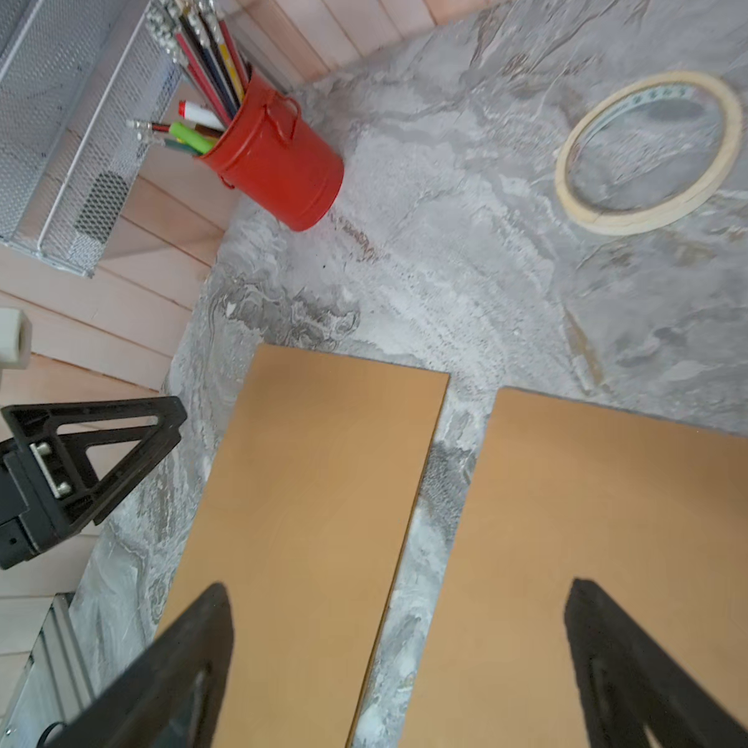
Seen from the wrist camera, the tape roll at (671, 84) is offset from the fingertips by 15.7 cm right.
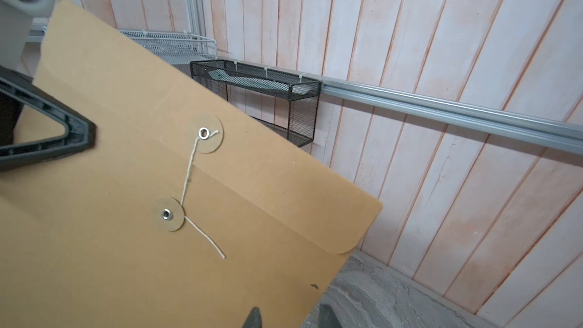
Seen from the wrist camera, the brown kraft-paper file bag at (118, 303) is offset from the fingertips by 13.7 cm left.
